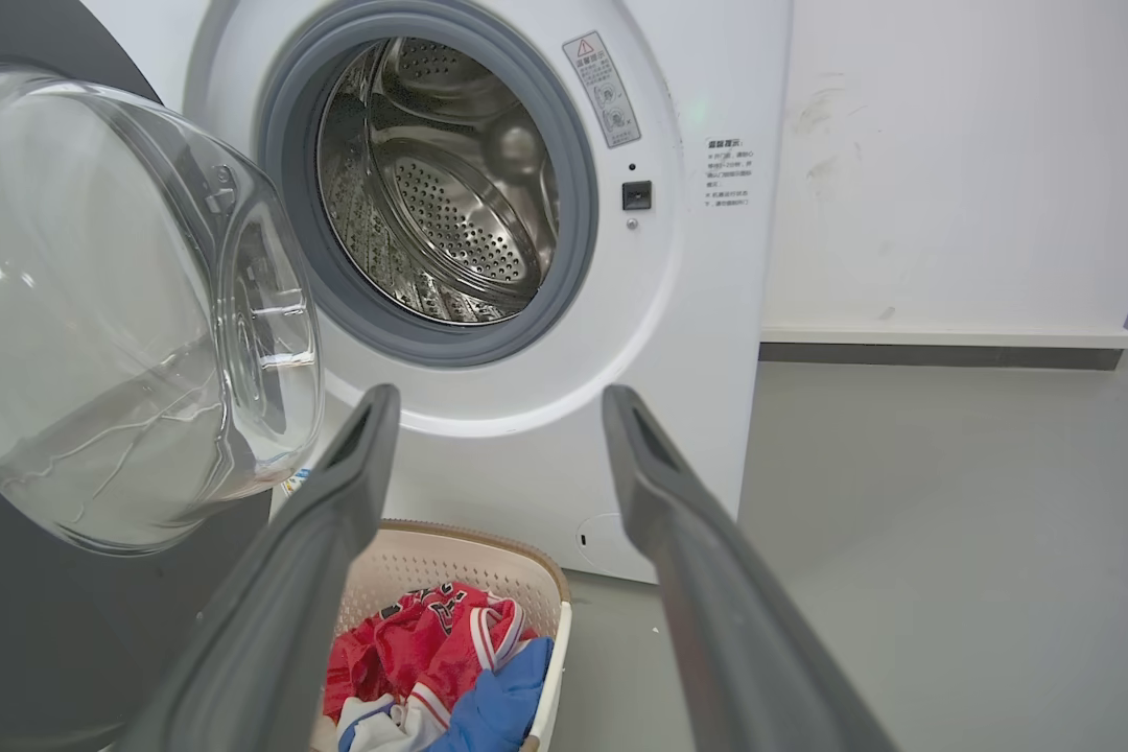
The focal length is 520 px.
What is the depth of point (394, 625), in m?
0.55
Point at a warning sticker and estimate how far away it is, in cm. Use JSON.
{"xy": [601, 90], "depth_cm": 38.0}
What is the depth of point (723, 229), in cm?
38.3
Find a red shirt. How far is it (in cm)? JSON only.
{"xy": [432, 636], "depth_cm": 52.5}
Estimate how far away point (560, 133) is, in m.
0.41
